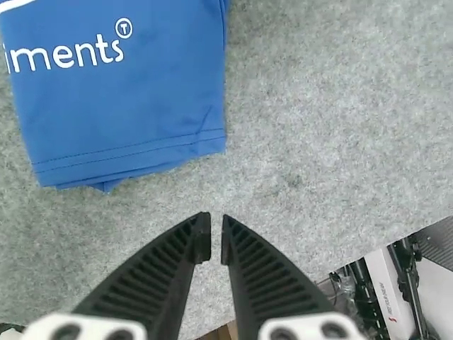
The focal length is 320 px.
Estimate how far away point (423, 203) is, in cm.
31.7
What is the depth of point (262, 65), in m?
0.257
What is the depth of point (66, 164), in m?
0.217
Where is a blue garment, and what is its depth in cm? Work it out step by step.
Location: (117, 79)
Edge pixels: (13, 95), (222, 95)
Size in the image = 222 - 13 = 209 px
Real size: about 13.6 cm
Distance = focal length * real size / size in the image = 320 * 13.6 / 209 = 20.8 cm
